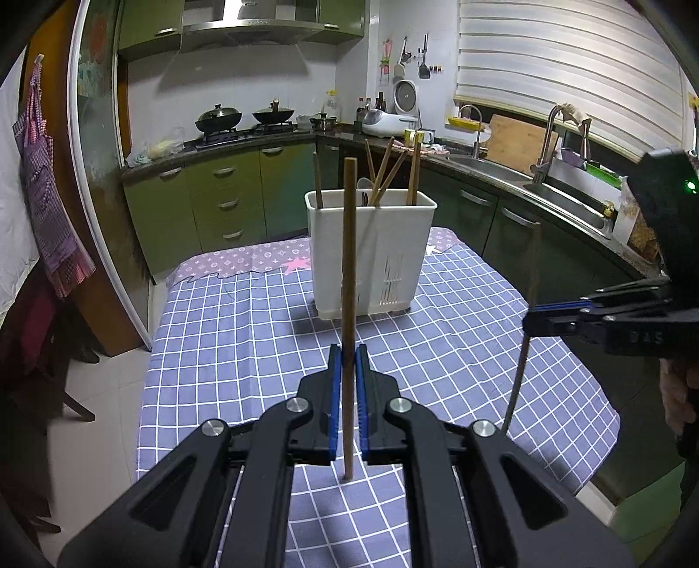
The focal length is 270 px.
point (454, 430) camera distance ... 0.073 metres
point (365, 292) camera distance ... 0.341 metres
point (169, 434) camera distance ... 0.210 metres
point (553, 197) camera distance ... 0.754 metres
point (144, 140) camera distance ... 1.320 metres
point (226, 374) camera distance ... 0.283 metres
